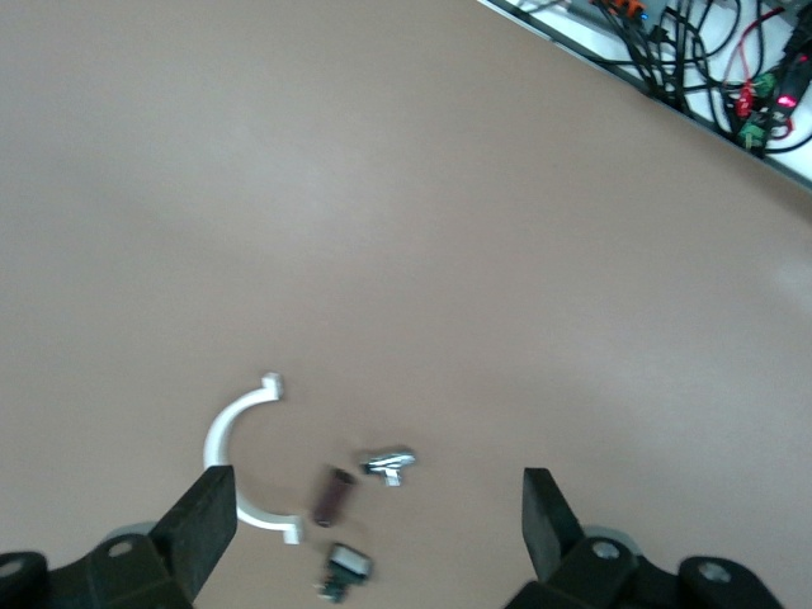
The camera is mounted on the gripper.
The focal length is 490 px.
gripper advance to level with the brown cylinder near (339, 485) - 388 millimetres
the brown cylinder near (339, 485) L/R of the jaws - left
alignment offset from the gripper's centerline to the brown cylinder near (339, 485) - left by 72 millimetres, then down by 175 millimetres
